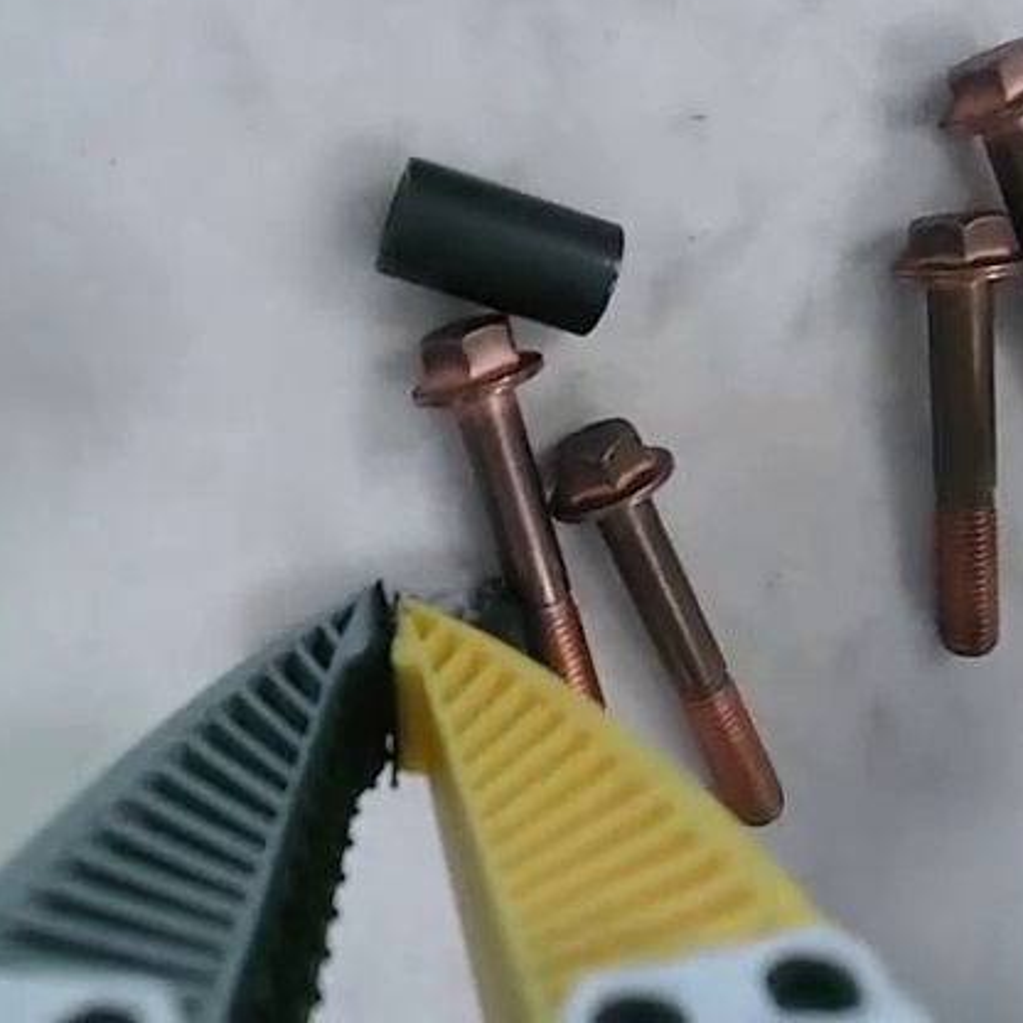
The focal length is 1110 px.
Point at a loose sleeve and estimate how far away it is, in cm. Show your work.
Pixel: (500, 244)
Edge pixels: (389, 213), (614, 285)
Span in the image = √((614 - 389)² + (285 - 213)²) = 236 px
Physical span ≈ 3.6 cm
Distance from the camera = focal length · physical span / span in the image = 1110 · 3.6 / 236 = 16.9 cm
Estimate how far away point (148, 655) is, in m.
0.182
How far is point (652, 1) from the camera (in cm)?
17.9
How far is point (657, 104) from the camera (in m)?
0.181
